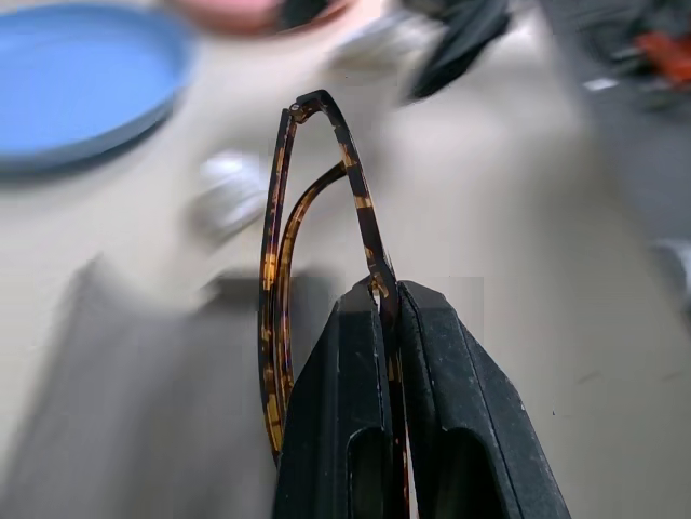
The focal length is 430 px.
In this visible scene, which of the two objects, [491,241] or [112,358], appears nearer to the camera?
[112,358]

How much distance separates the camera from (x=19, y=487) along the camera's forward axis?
159 millimetres

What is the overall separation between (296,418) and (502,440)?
0.029m

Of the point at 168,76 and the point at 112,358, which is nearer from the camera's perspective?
the point at 112,358

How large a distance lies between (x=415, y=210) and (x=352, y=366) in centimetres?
18.7

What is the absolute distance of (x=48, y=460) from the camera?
16.5 cm

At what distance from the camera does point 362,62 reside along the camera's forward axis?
1.108ft

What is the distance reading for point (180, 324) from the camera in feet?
0.658

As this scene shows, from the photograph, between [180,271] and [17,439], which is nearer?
[17,439]

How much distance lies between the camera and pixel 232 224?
0.782ft

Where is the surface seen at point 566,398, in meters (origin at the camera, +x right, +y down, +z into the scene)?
(0.094, 0.059, 0.181)

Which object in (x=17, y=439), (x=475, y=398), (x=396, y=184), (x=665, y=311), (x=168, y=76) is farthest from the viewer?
(x=168, y=76)

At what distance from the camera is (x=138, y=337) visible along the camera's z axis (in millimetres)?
196

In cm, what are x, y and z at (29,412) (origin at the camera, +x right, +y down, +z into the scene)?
(-13.5, 6.4, 17.6)

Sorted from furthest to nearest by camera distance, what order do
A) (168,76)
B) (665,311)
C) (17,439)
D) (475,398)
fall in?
(168,76)
(665,311)
(17,439)
(475,398)

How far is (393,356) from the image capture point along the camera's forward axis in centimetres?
7.8

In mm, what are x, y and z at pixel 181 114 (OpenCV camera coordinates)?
(-118, -105, 298)

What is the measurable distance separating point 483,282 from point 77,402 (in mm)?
194

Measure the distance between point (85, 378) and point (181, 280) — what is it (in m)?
0.061

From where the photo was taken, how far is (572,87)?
1.052ft

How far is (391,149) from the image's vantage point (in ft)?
0.901

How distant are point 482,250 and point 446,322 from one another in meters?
0.163

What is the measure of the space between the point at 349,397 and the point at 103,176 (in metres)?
0.263
